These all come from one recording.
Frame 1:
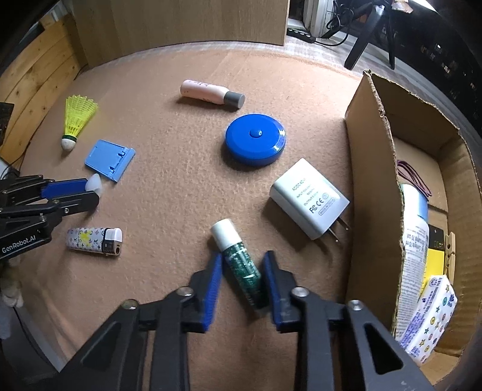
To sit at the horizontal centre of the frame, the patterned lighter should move right.
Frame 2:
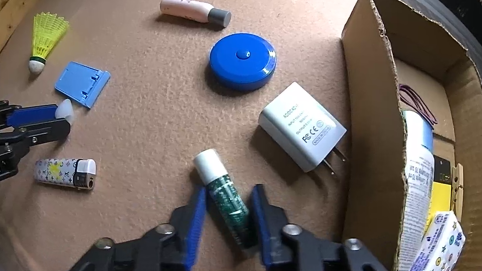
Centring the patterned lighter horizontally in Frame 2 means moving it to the right.
